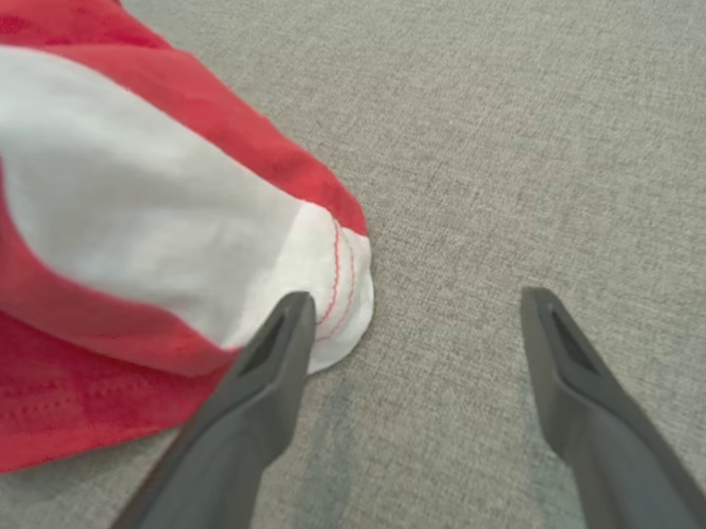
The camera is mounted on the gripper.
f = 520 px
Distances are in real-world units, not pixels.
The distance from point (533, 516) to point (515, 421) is 2 cm.
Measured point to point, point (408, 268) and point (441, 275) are 1 cm apart.
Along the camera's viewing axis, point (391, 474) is 11 cm out.
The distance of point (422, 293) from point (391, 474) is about 4 cm.
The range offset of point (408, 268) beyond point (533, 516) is 4 cm.
